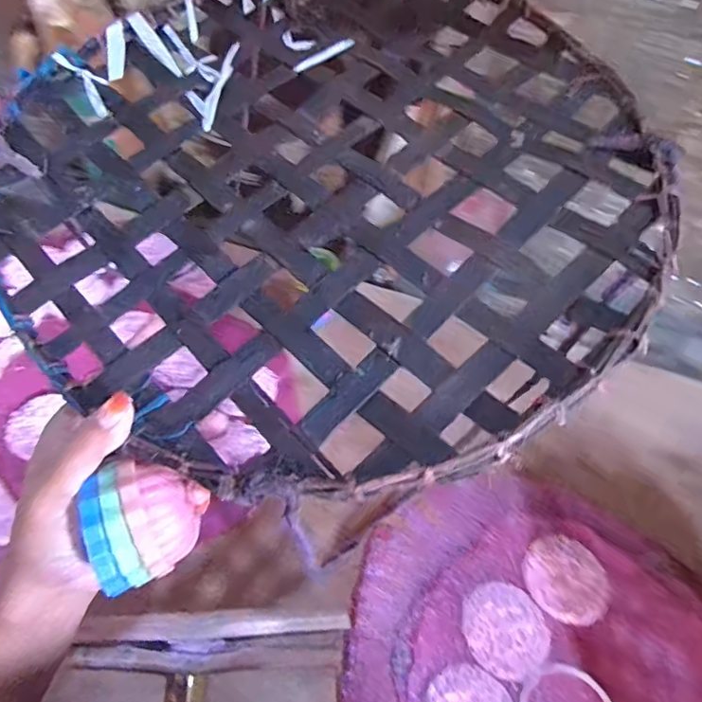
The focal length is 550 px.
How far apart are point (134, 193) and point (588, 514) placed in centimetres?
56.6

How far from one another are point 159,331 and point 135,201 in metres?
0.090

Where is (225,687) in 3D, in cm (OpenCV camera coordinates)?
(-11.7, 30.8, 51.4)

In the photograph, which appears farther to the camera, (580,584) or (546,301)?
(580,584)

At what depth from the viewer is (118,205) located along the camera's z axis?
30.5 cm

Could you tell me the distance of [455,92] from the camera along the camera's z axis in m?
0.345

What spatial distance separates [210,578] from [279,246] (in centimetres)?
40.9

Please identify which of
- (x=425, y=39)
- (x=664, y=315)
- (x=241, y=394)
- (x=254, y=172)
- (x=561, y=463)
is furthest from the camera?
(x=664, y=315)

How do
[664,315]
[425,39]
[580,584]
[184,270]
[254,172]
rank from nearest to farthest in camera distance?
[184,270], [254,172], [425,39], [580,584], [664,315]

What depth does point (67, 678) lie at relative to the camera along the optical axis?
1.611ft

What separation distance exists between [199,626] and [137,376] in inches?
13.07

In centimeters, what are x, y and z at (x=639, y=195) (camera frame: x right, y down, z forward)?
(14.7, -8.1, 28.9)

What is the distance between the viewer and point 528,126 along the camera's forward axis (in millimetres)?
328

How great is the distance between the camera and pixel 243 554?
571 mm

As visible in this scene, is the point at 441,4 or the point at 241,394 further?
the point at 441,4

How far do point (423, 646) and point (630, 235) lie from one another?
0.434 metres

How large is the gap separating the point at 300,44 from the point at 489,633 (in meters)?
0.546

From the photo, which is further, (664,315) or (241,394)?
(664,315)

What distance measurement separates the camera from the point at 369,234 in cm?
29.2

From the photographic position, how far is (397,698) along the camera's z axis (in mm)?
518

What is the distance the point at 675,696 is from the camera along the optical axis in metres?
0.544

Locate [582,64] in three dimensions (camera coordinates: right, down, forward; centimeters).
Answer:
(14.4, -18.0, 34.4)

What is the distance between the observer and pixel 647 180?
0.962 ft
